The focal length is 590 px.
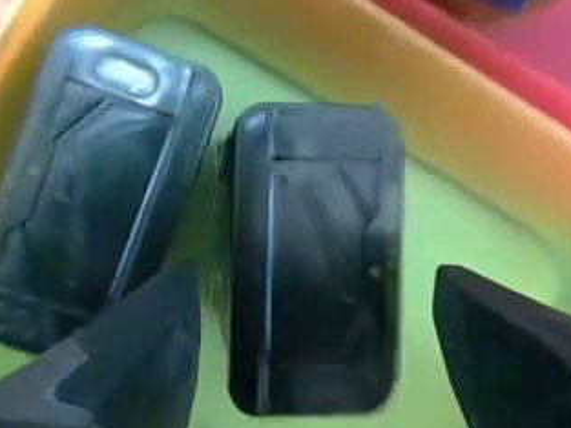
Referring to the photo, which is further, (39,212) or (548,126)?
(548,126)

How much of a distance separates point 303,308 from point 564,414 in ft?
0.148

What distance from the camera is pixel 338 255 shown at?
0.104 metres

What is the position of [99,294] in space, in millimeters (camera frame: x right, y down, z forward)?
(-31, 13, 99)

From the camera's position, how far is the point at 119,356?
7.1 cm

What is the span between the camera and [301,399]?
0.340 ft

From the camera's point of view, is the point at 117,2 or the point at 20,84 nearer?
the point at 20,84

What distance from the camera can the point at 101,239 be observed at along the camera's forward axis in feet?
0.325

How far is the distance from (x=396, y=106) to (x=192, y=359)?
98 mm

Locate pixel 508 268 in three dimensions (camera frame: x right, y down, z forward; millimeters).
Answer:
(73, 18, 198)

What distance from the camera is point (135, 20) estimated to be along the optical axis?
15.5cm

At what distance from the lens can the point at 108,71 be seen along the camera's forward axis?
9.9cm

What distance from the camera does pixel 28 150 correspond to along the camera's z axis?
9.7 cm

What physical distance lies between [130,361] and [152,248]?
3.3 centimetres

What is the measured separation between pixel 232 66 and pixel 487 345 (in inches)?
4.65

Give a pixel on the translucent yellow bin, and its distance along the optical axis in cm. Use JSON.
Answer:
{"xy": [4, 71], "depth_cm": 11.5}

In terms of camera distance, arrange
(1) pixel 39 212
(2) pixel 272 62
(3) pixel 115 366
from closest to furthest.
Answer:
(3) pixel 115 366 → (1) pixel 39 212 → (2) pixel 272 62

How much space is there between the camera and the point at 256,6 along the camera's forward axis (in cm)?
15.2
